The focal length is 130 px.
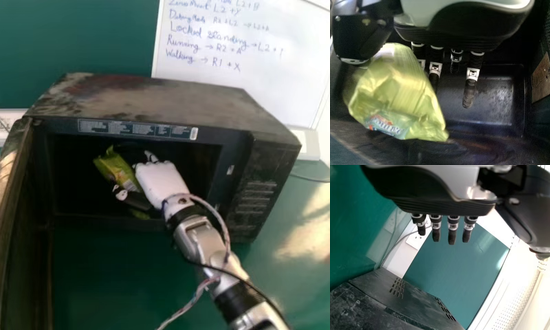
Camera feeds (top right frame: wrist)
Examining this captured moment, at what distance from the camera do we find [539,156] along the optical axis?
4.16 inches

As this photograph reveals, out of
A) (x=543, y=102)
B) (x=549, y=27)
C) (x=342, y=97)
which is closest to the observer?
(x=549, y=27)

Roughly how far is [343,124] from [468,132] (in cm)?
27.8

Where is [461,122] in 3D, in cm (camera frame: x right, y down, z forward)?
(5.9, 11.0, 35.3)

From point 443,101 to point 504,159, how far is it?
27.7 cm

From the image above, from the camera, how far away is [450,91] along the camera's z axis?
0.391 m

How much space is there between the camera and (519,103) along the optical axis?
29.0 cm

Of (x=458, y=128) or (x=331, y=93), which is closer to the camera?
(x=331, y=93)

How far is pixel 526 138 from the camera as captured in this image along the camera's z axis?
22.7 centimetres

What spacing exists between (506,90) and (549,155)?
23.6cm

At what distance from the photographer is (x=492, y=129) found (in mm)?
304

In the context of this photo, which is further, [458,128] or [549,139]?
[458,128]

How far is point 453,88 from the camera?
0.388m

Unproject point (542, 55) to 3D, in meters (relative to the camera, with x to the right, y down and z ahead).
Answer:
(0.148, -0.038, 0.151)

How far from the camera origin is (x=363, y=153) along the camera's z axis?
9.2 centimetres

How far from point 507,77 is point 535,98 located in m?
0.134

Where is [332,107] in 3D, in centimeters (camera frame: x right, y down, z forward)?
(-18.0, 4.4, 17.4)

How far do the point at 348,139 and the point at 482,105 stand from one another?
1.018 ft

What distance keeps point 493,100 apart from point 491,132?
84 millimetres

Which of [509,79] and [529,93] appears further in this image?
[509,79]

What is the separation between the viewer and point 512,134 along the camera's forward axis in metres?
0.273

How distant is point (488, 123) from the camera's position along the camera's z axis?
321 mm

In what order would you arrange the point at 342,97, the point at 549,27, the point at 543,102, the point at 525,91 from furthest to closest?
the point at 525,91 → the point at 342,97 → the point at 543,102 → the point at 549,27
